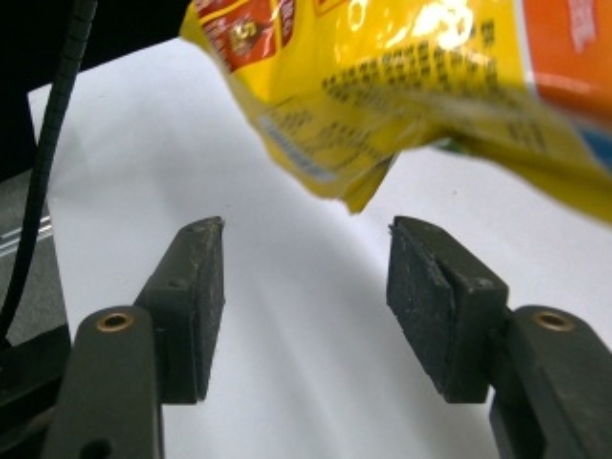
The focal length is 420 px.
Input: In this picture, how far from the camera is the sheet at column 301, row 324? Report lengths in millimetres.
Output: Its depth is about 201 millimetres.
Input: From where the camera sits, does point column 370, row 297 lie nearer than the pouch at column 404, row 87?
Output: no
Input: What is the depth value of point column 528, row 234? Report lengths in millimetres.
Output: Around 223 millimetres.
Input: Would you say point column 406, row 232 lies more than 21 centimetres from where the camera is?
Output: no
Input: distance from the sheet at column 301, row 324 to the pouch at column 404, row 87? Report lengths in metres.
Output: Straight line: 0.137 metres.
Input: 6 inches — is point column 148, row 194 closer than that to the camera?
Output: no
